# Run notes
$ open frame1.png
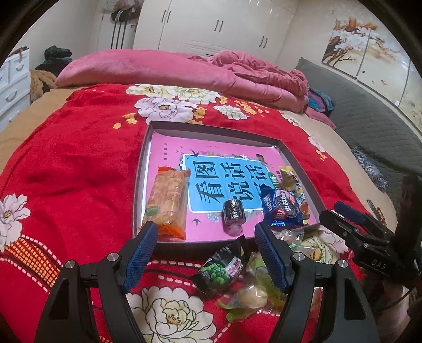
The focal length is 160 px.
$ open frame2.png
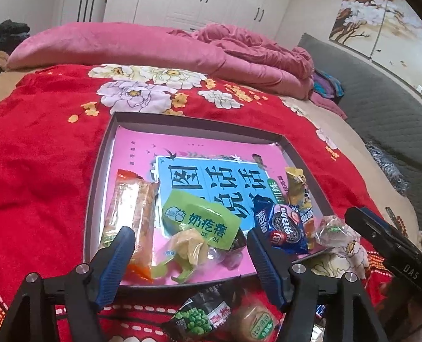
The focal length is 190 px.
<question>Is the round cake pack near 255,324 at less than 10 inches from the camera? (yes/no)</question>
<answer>yes</answer>
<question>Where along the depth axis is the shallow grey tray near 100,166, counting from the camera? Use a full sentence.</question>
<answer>Along the camera's viewing axis, the shallow grey tray near 100,166 is 7.0 inches out.</answer>
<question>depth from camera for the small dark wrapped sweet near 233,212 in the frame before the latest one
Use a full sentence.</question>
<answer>The estimated depth of the small dark wrapped sweet near 233,212 in the frame before the latest one from the camera is 7.6 inches.</answer>
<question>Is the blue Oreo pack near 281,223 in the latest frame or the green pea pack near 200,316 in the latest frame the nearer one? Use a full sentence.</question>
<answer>Depth-wise, of the blue Oreo pack near 281,223 in the latest frame and the green pea pack near 200,316 in the latest frame, the nearer is the green pea pack.</answer>
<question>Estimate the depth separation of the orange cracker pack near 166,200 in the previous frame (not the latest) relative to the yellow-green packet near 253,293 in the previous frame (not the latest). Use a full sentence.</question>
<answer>The camera's distance to the orange cracker pack near 166,200 in the previous frame (not the latest) is greater than its distance to the yellow-green packet near 253,293 in the previous frame (not the latest) by 1.8 inches.</answer>
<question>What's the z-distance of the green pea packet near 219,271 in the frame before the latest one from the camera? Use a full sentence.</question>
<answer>The camera's distance to the green pea packet near 219,271 in the frame before the latest one comes out to 5.4 inches.</answer>
